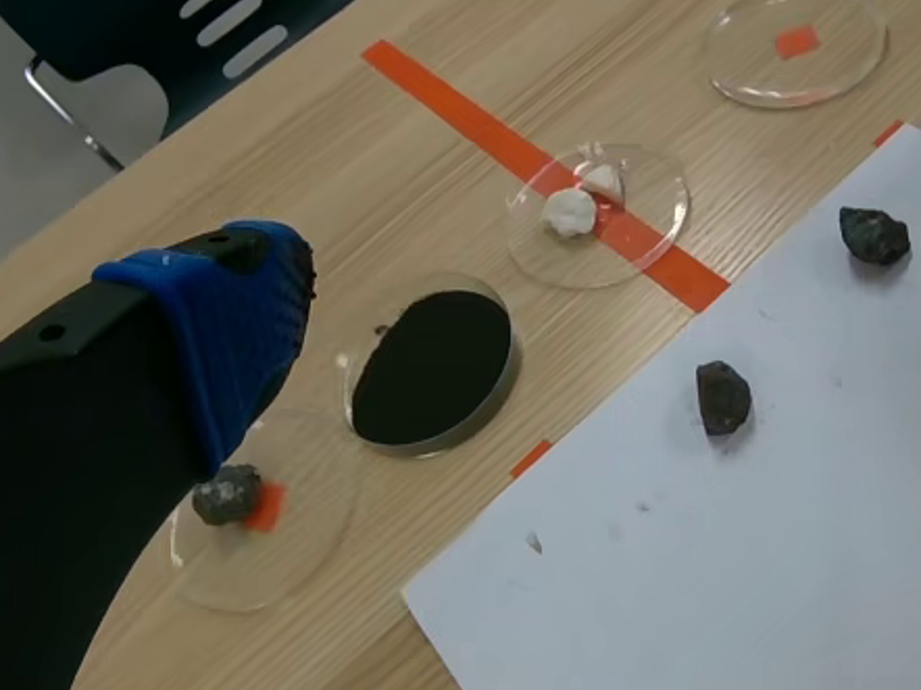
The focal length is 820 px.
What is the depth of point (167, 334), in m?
0.088
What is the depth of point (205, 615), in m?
0.329
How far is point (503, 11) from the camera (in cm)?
52.7
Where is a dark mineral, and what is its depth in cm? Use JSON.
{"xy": [878, 240], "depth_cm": 32.1}
